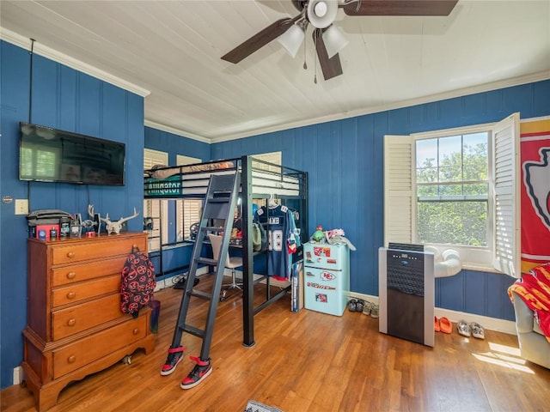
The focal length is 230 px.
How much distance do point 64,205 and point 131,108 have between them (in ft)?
4.03

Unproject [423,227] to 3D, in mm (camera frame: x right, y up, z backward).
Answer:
(1914, -283, -2951)

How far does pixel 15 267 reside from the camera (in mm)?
1828

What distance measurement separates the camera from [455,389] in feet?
5.69

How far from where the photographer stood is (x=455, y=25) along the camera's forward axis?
5.58ft

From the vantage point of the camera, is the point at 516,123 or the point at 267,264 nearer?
the point at 516,123

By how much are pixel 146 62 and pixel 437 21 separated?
7.96ft

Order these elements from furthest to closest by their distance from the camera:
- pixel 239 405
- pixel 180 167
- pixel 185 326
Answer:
pixel 180 167 → pixel 185 326 → pixel 239 405

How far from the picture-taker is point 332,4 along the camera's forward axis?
3.88ft

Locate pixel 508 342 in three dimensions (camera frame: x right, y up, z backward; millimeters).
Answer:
(2349, -1380, -2301)

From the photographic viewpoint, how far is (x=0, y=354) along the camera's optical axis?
1748 millimetres

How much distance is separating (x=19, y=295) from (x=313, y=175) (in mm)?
3452

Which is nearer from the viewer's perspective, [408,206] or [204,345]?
[204,345]

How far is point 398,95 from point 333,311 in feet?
9.28

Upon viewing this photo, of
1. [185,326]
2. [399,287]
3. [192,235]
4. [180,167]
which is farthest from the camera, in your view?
[192,235]

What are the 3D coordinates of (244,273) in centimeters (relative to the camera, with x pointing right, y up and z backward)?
(-31, -68, -230)

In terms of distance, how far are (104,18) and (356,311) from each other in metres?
3.82

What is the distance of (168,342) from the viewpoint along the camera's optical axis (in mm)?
2354

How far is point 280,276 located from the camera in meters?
3.01

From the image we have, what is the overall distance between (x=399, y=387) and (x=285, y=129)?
353cm

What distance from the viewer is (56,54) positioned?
1.99 meters

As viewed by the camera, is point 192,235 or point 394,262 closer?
point 394,262

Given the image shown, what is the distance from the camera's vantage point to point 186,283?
2.14m
